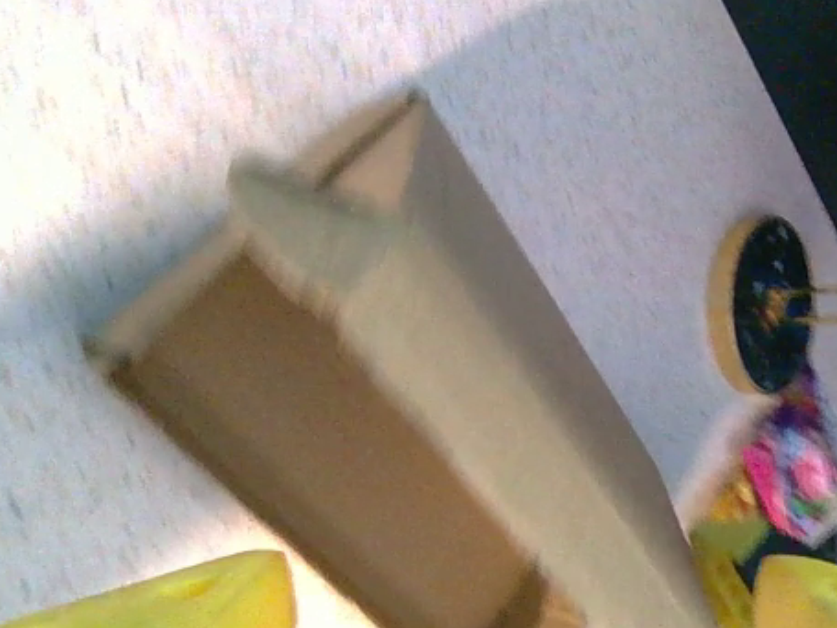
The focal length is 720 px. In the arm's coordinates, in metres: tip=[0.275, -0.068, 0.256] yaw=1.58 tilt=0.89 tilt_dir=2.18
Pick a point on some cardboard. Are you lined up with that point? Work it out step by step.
Cardboard: at (465, 384)
Where the gripper would land, going straight down: (61, 412)
Gap right in the picture ≈ 0.045 m
Gap up in the picture ≈ 0.021 m
Picture right, in the arm's axes = (cos(yaw), sin(yaw)) = (cos(1.58), sin(1.58)) = (-0.009, 1.000)
Picture up, in the arm's axes = (-sin(yaw), cos(yaw)) = (-1.000, -0.009)
Move = gap right × picture right + gap up × picture up = 0.045 × (-0.009, 1.000) + 0.021 × (-1.000, -0.009) = (-0.021, 0.045) m
Goal = tip + move = (0.275, -0.068) + (-0.021, 0.045) = (0.254, -0.023) m
Distance to move = √((-0.021)² + 0.045²) = 0.050 m
Lined up (within 0.02 m)? 0.050 ≥ 0.02, so no
